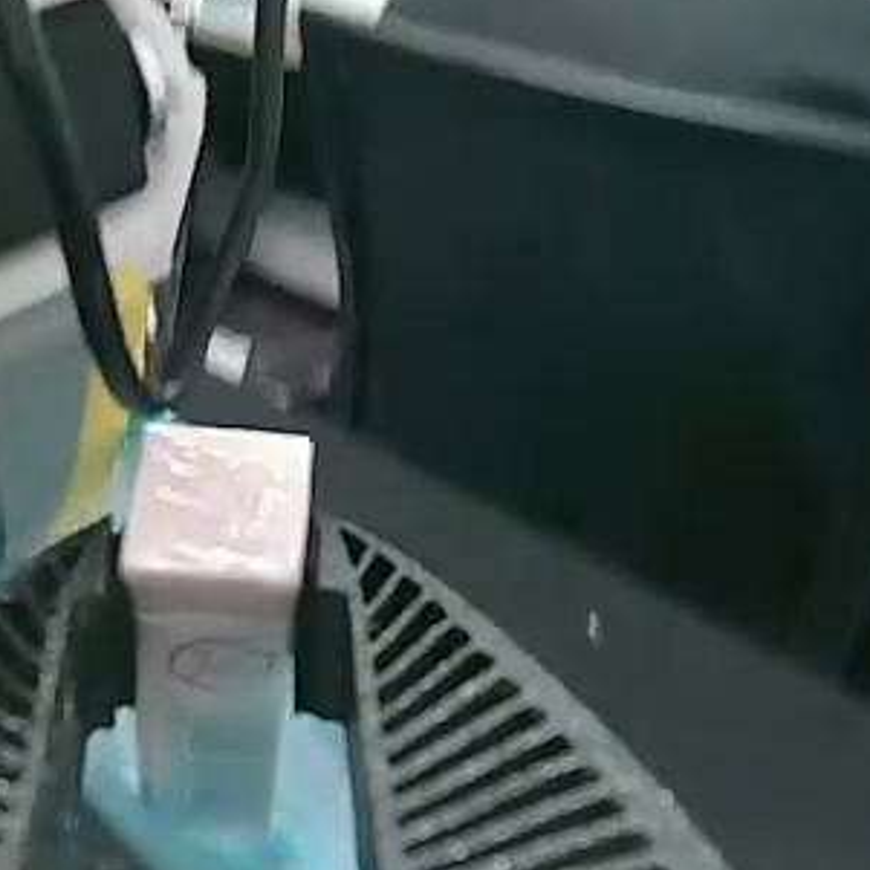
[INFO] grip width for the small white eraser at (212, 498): 1.5 centimetres
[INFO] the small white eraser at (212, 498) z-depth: 12.6 centimetres
